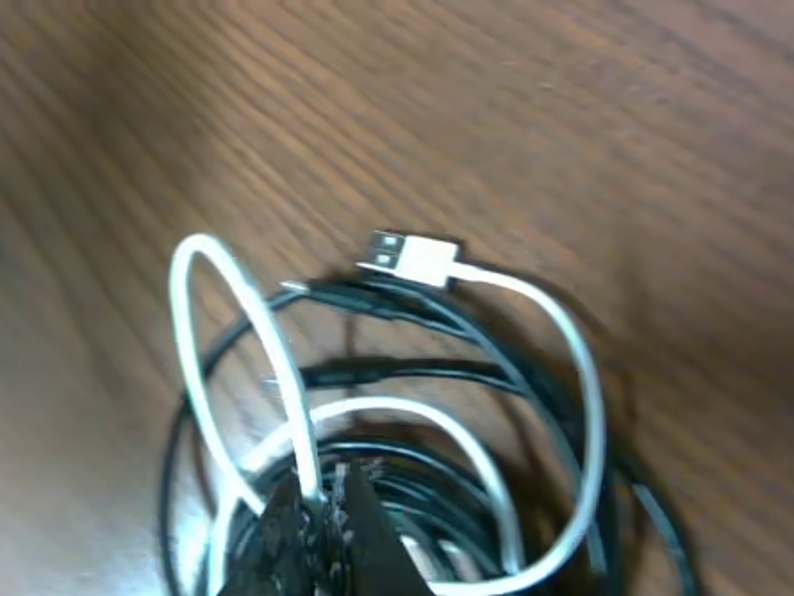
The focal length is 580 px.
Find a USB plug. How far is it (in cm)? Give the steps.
Position in the image: (414, 257)
Edges: (370, 247), (453, 266)
Span in the image = √((453 - 370)² + (266 - 247)²) = 85 px
Real span ≈ 2.6 cm
Depth = focal length · real span / span in the image = 580 · 2.6 / 85 = 17.7 cm
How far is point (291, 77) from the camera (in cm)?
19.4
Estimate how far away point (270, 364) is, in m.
0.18
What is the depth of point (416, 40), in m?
0.18
